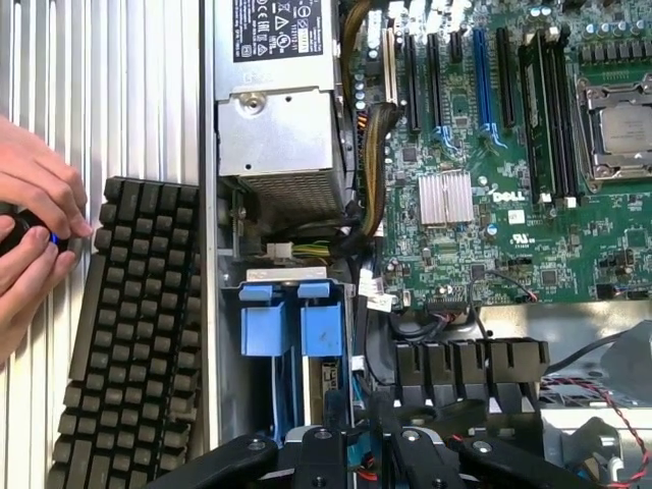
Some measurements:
Where along the depth axis is the point at (166, 419), counting from the camera? Report lengths in centimeters. Answer in JSON. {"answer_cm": 35.5}
Would you say the motherboard at (531, 153) is behind the label at (331, 381), depth-wise, from the camera's view? Answer in JSON. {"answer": true}
Which one is deeper in the image, the point at (324, 295) or the black keyboard at (132, 336)? Answer in JSON. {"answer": "black keyboard at (132, 336)"}
Estimate the distance from the camera to the point at (96, 106). Report lengths in centimeters. Answer in JSON. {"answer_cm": 42.4}
